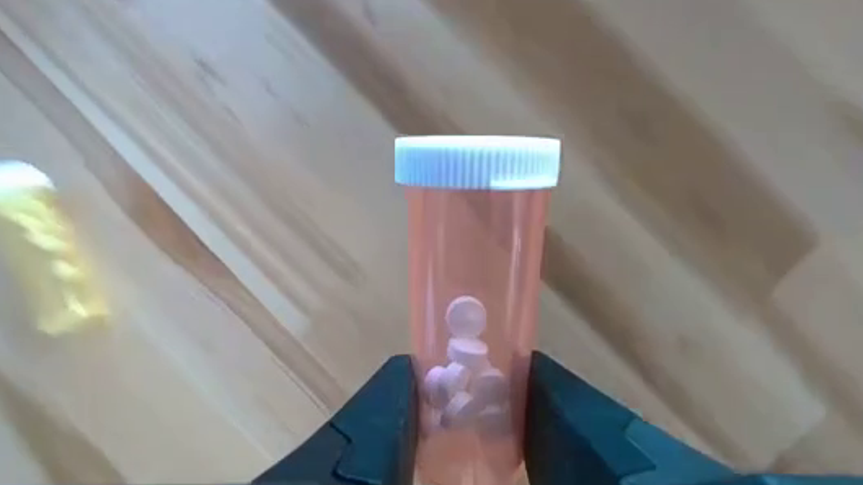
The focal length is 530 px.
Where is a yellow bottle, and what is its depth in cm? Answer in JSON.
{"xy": [7, 188], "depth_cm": 21.7}
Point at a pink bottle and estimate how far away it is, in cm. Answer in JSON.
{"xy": [478, 178], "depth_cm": 8.5}
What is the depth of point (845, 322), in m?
0.20
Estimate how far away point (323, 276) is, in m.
0.21
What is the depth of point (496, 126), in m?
0.21
